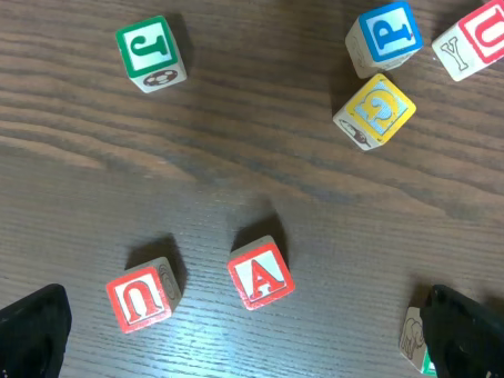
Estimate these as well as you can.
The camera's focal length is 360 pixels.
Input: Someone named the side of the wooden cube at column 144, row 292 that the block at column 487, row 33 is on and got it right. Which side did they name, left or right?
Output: right
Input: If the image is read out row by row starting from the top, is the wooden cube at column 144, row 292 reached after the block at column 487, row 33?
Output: yes
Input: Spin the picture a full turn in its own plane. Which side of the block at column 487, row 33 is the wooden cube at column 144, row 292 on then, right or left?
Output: left
